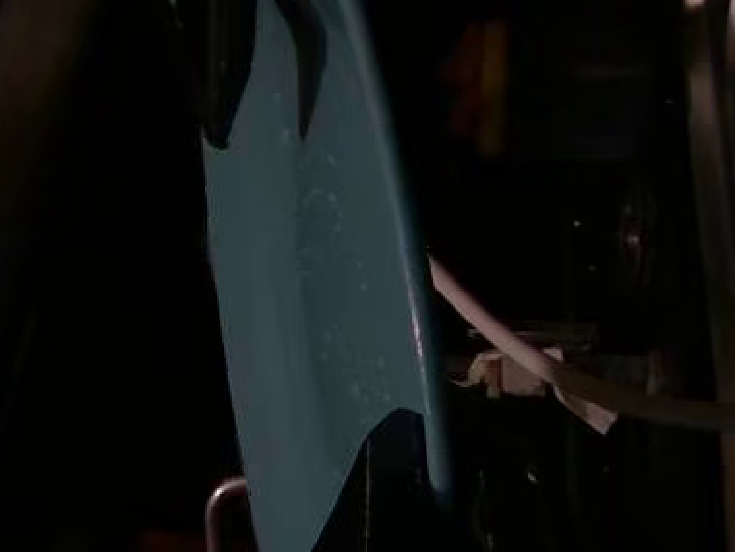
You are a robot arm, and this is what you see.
What's the camera depth reading for the spot at (546, 357)? Use centimetres. 25.8cm
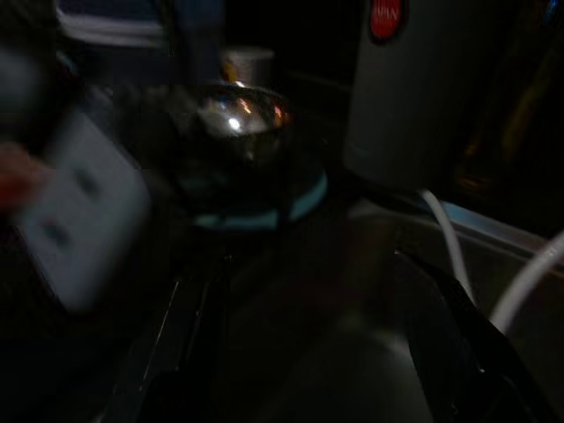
What's the camera depth reading for the spot at (523, 214)? Use centimetres. 35.0cm
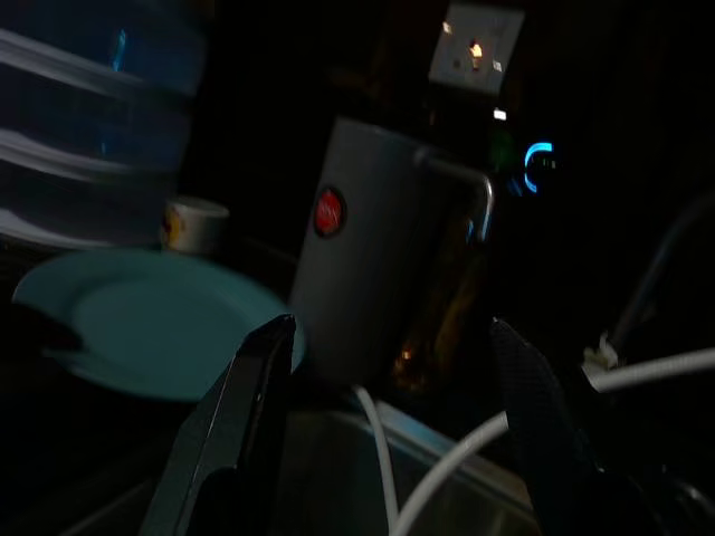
What's the camera depth reading for the spot at (36, 225)? Use centimetres. 51.0cm
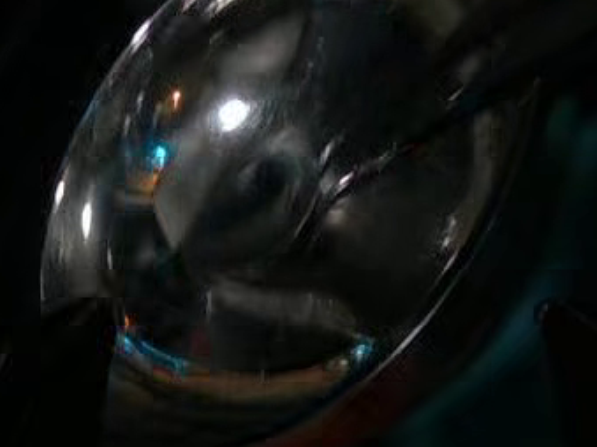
What's the camera depth reading for the spot at (134, 326)? Use centimetres. 20.5cm
